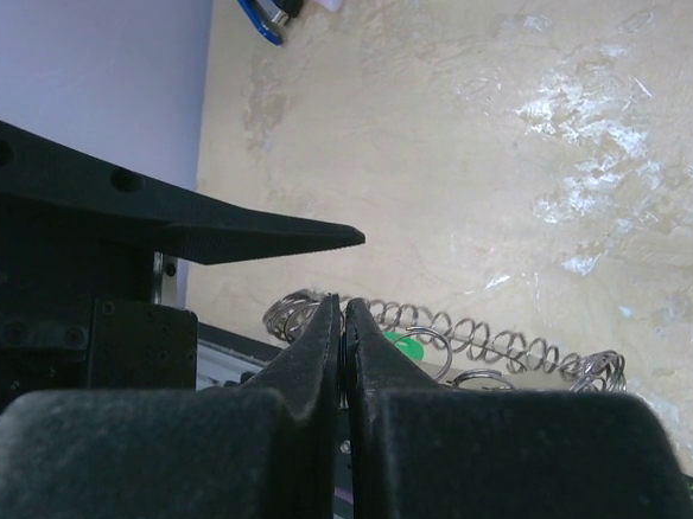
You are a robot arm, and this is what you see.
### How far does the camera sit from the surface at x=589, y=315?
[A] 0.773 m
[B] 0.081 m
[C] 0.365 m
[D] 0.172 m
C

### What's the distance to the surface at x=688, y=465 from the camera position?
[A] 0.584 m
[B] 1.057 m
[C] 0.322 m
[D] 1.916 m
C

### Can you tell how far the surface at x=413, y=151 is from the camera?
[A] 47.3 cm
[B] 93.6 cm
A

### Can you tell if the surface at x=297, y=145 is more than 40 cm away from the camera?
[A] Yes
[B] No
A

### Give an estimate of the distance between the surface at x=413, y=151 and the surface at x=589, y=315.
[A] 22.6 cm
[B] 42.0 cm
A

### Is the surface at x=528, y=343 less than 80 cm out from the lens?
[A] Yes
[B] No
A

